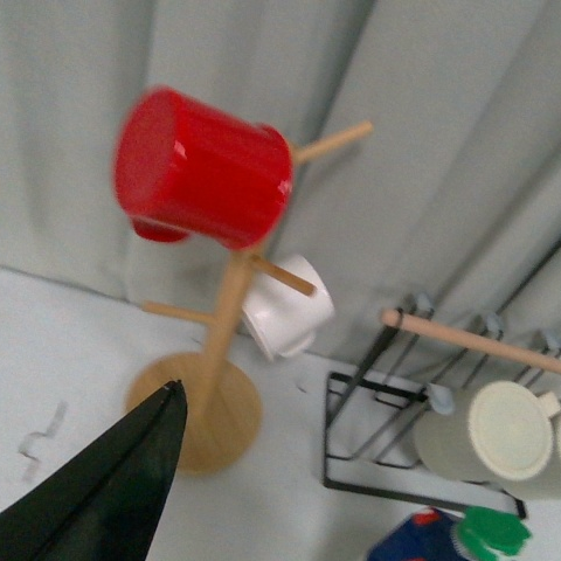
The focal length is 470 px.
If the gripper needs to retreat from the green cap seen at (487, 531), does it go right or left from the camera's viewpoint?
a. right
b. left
b.

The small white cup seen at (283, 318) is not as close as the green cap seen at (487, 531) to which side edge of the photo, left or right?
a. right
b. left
a.

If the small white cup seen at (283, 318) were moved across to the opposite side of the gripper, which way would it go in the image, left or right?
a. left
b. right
b.

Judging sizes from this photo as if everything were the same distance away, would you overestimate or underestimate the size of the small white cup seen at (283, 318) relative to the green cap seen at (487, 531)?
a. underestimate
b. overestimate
a.

